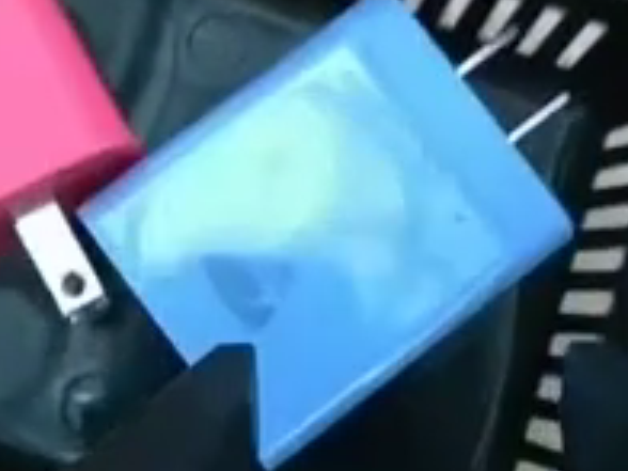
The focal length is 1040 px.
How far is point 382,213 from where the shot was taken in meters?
0.144

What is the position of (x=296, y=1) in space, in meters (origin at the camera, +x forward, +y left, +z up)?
(0.175, 0.003, 0.040)

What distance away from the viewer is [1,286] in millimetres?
167

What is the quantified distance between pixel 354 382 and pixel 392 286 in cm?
1.4

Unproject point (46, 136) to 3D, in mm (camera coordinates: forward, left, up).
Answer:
(138, 36, 13)

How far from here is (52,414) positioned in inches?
6.54

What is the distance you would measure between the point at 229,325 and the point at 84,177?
0.029 metres

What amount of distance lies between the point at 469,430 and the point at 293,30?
0.073 m

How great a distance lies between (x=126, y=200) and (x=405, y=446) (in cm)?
6.3

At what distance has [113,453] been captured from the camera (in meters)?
0.080

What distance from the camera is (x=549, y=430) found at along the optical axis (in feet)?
0.524

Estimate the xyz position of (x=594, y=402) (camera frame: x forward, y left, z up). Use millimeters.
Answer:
(96, -26, -15)

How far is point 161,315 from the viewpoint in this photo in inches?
5.52

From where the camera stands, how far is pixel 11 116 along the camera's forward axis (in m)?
0.138

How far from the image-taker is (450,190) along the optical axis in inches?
5.69

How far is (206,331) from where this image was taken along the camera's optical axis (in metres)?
0.140
